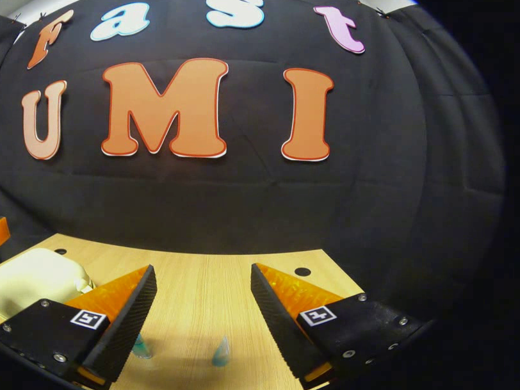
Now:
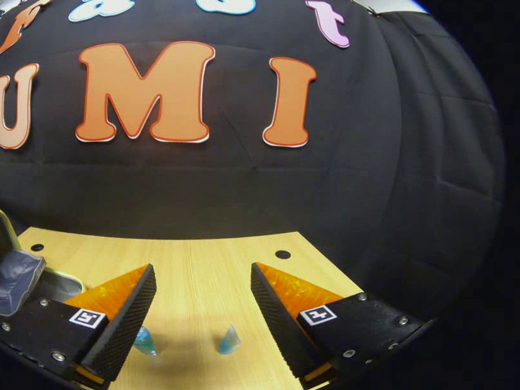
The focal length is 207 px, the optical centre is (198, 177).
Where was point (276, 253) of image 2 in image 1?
[296, 270]
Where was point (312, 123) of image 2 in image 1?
[332, 136]
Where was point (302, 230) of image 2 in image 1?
[326, 248]
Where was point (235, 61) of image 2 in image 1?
[249, 75]
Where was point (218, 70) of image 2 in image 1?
[233, 85]
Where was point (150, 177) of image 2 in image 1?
[171, 190]
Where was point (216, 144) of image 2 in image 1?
[235, 159]
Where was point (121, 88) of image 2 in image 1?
[142, 105]
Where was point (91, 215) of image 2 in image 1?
[115, 225]
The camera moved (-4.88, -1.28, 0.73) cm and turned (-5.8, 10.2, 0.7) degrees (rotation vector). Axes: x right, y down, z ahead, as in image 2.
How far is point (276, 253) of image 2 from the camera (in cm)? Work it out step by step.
Match in image 1: (296, 270)
Lens distortion: too large to triangulate
Depth ≈ 59.1 cm
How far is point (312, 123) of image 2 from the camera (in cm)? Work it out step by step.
Match in image 1: (332, 136)
Lens distortion: too large to triangulate
Depth ≈ 55.2 cm
